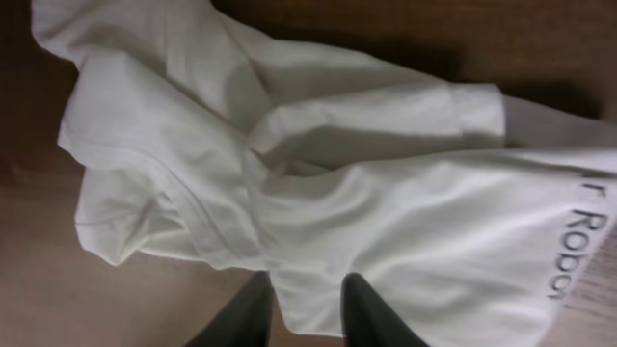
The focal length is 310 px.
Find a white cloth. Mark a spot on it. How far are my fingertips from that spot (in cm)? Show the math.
Where the fingertips would meet: at (305, 287), depth: about 9.5 cm
White cloth: at (292, 159), depth: about 18.1 cm
Forward = object depth - fingertip depth = 18.1 - 9.5 = 8.6 cm
Right of the fingertips: about -0.7 cm
Down from the fingertips: about -4.2 cm
Distance = sqrt(forward^2 + right^2 + down^2) = sqrt(8.6^2 + (-0.7)^2 + (-4.2)^2) = 9.6 cm
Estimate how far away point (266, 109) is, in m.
0.19
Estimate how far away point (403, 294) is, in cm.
18.0
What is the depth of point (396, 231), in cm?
16.7
